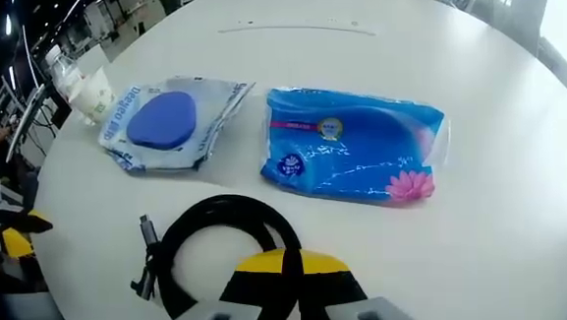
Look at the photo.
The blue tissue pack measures 0.08 meters across.
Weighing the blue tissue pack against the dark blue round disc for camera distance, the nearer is the blue tissue pack.
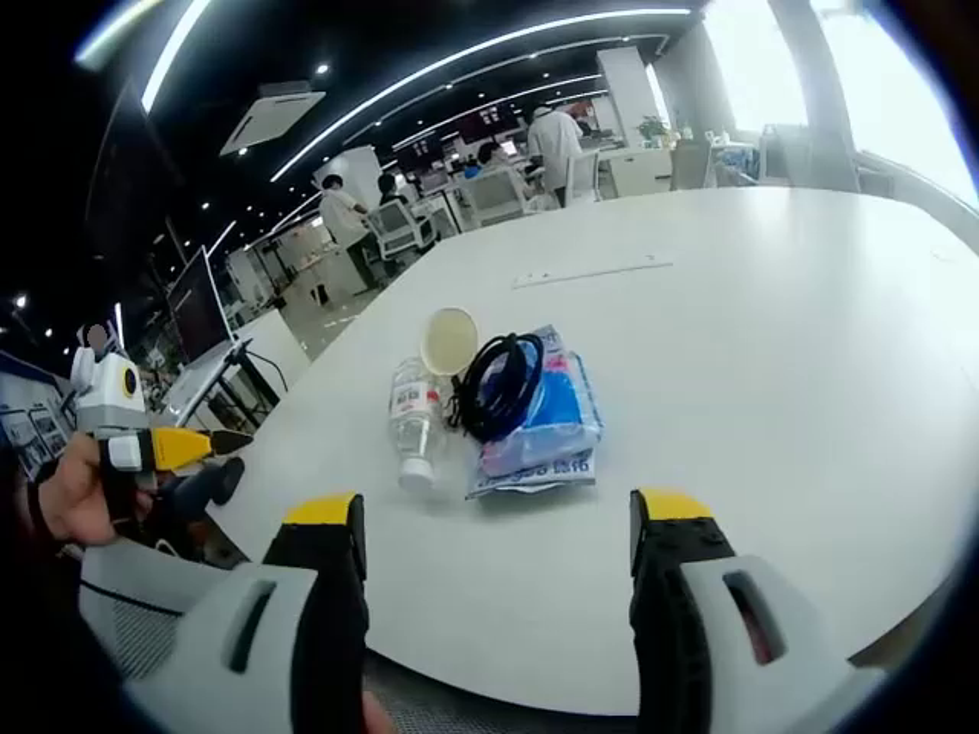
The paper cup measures 0.06 meters across.
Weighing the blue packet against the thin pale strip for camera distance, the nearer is the blue packet.
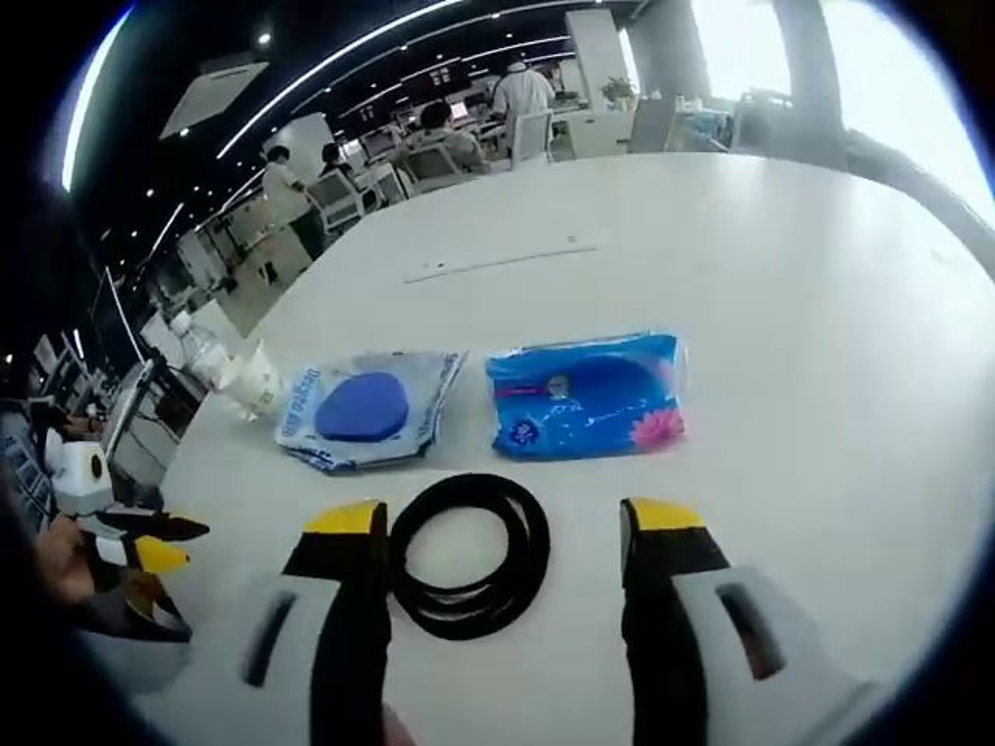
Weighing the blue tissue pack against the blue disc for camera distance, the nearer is the blue tissue pack.
